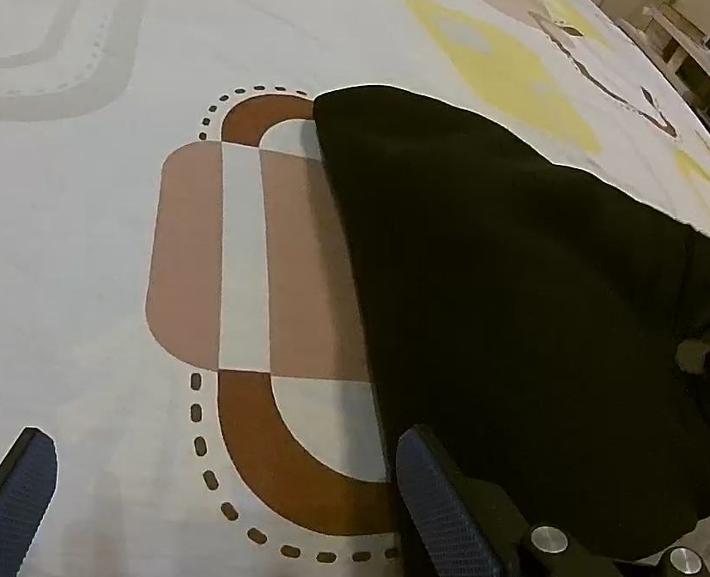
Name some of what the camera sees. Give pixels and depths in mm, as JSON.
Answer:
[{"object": "black soft-fabric pants", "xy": [522, 305], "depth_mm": 200}]

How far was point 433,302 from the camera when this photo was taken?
0.197m

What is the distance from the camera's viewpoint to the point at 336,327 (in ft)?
0.677

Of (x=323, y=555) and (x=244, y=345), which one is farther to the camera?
(x=244, y=345)

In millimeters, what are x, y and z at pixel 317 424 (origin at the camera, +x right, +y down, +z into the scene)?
(-12, 47, 179)

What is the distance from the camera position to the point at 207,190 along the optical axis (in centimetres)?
21.8

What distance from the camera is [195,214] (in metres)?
0.207

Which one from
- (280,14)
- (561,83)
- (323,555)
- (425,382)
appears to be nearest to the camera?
(323,555)

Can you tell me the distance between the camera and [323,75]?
0.313 metres

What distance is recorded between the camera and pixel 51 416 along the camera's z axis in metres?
0.138

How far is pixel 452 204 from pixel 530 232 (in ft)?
0.129

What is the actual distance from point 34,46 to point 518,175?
0.263 meters

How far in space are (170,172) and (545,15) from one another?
0.726 metres

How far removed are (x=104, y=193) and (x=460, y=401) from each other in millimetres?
159

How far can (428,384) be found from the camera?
18.1cm

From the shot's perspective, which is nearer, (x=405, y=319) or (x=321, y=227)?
(x=405, y=319)

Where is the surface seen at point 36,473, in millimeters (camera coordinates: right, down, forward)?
(-63, 38, 88)

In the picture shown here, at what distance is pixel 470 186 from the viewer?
225 mm
